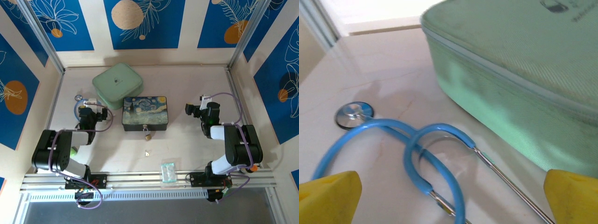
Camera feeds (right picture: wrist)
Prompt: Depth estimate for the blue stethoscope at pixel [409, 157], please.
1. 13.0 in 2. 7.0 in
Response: 2. 7.0 in

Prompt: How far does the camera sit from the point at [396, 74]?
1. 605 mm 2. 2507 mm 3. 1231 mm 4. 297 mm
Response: 4. 297 mm

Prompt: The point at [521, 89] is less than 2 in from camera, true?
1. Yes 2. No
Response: 2. No

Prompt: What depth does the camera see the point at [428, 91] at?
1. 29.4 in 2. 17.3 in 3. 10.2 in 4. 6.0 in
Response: 3. 10.2 in

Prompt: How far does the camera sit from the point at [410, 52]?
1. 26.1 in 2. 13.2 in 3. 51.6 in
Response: 2. 13.2 in

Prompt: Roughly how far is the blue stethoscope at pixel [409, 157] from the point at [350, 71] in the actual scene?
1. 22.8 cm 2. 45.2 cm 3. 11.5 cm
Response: 1. 22.8 cm

